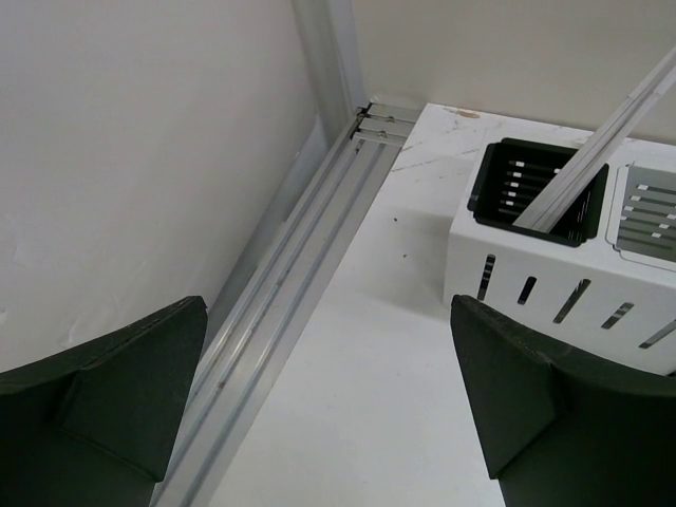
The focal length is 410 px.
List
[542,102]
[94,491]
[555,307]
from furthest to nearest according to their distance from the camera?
[542,102] → [555,307] → [94,491]

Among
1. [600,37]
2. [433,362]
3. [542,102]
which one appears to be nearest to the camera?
[433,362]

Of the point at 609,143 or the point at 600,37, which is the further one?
the point at 600,37

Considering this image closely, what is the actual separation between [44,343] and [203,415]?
150 millimetres

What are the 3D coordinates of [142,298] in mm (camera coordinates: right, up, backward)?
(-193, -38, -399)

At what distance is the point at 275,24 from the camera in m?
0.494

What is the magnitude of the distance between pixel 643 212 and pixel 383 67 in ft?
1.157

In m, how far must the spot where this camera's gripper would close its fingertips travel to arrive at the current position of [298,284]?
0.306

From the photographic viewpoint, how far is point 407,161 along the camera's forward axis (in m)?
0.502

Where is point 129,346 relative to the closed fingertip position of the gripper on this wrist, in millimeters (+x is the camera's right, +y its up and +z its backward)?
(-44, -4, 53)

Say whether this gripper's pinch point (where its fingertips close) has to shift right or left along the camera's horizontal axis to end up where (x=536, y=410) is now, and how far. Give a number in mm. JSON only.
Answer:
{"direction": "right", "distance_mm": 45}

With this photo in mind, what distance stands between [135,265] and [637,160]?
41.9 centimetres

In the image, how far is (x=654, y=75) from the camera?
0.260 meters

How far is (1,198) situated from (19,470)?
0.268 metres

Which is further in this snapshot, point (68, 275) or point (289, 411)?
point (289, 411)

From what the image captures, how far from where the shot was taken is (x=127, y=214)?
35.9 cm

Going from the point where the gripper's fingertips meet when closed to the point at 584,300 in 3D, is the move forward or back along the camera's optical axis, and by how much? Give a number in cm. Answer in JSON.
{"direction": "forward", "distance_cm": 14.1}

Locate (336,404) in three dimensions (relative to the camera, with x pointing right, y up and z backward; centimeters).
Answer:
(-0.4, -12.9, -36.7)

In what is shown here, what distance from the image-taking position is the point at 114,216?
34.6 cm

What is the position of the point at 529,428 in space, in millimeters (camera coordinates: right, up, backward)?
(40, -35, -86)

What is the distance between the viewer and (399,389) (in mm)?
364

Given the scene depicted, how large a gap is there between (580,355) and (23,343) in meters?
0.356

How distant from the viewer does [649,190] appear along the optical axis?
0.301 meters

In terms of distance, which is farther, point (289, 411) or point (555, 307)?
point (289, 411)

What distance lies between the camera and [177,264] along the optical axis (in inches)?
17.12

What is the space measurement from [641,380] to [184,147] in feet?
1.354

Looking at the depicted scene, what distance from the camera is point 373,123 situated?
0.571 m
